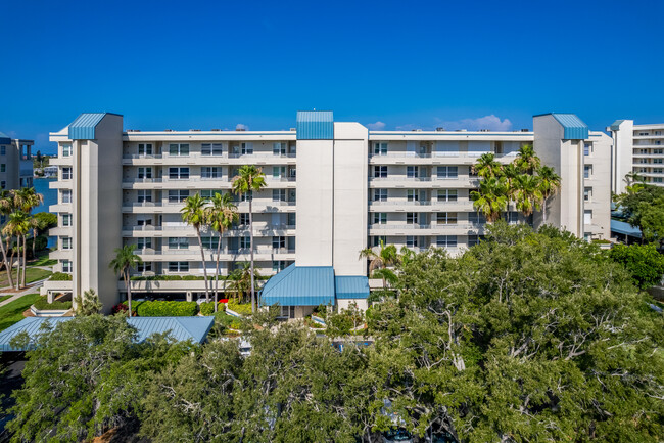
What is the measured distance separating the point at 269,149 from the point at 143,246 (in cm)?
1718

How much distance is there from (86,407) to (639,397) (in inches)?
977

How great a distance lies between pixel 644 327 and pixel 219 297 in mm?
37794

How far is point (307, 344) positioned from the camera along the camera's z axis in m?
20.1

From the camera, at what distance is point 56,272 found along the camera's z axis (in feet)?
146

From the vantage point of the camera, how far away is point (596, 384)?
1836 cm

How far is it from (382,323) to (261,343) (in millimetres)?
7073

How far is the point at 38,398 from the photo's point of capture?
62.9ft

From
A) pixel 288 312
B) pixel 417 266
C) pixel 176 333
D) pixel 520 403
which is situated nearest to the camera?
pixel 520 403

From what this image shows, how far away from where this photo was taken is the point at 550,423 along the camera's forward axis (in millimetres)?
16891

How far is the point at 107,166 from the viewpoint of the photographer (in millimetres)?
42094

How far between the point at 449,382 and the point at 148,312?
33.6m

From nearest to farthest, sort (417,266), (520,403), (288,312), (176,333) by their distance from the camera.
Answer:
1. (520,403)
2. (417,266)
3. (176,333)
4. (288,312)

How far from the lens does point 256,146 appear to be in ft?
150

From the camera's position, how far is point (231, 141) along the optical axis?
45875mm

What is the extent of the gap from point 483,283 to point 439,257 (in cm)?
317

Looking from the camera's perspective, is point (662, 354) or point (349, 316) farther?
point (349, 316)

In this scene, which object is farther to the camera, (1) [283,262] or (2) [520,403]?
(1) [283,262]

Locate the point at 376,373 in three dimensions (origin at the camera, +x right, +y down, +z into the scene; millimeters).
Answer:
(2039, 6984, 19156)

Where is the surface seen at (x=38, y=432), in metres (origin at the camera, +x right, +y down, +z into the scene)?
(-13.38, 9.59, 19.02)

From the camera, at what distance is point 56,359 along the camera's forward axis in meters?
21.2

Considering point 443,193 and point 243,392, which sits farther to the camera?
point 443,193

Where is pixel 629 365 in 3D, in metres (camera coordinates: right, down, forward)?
(12.56, 6.08, 17.61)
